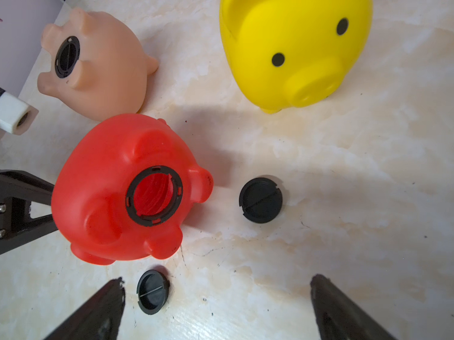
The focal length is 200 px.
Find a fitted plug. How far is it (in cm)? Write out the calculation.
Position in the image: (67, 56)
Endpoints: (57, 75), (77, 38)
Size in the image = √((77 - 57)² + (75 - 38)²) = 42 px
True size ≈ 4.3 cm
Distance = focal length · true size / size in the image = 200 · 4.3 / 42 = 20.5 cm
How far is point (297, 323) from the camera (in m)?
0.147
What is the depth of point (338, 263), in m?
0.147
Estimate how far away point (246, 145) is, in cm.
20.6
